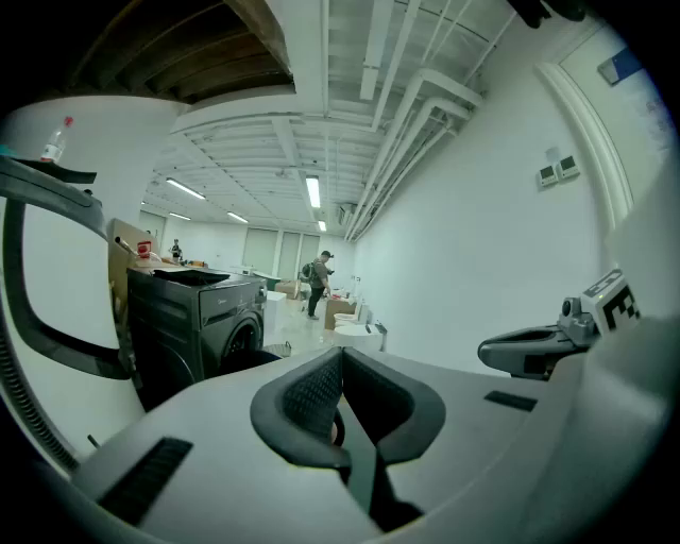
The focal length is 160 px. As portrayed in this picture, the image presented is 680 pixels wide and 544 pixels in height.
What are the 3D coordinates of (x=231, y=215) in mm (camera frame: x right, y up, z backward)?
(-3787, 1955, -4837)

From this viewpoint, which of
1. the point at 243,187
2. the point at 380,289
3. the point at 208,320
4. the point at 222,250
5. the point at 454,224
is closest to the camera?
the point at 208,320

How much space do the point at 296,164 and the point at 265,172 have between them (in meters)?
1.126

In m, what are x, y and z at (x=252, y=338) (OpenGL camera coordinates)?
(-0.609, -0.469, -0.996)

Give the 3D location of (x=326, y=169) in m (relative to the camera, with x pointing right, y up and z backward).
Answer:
(-0.216, 1.670, -2.384)

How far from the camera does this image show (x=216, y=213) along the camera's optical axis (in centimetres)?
482.9

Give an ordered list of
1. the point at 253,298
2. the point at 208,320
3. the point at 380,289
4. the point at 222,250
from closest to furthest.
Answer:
the point at 208,320
the point at 253,298
the point at 380,289
the point at 222,250

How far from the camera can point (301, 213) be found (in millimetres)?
5346

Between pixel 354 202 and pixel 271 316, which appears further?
pixel 354 202

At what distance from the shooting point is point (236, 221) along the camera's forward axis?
5149 millimetres

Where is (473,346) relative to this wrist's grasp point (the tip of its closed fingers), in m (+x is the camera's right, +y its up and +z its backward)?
(0.850, -0.435, -0.697)

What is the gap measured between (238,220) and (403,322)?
19.880 feet

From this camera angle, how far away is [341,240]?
19.192ft

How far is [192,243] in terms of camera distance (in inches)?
186.50

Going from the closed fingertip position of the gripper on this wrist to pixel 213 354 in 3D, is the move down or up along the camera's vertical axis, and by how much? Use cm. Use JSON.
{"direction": "down", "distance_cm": 31.0}

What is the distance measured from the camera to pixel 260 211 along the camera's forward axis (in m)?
5.365

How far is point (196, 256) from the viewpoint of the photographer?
4767mm

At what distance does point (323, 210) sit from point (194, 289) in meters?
4.919

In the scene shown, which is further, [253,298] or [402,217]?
[402,217]

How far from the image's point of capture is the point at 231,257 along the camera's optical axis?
5126 millimetres

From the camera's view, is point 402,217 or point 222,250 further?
point 222,250

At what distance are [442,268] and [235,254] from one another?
6.088m

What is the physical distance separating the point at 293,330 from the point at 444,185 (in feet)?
11.470

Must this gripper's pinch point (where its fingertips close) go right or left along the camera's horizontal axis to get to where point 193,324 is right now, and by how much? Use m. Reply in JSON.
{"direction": "left", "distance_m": 0.559}

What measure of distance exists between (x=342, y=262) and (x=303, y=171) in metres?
3.581

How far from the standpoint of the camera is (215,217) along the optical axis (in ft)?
16.011

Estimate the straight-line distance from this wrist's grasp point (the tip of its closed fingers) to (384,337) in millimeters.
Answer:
2489
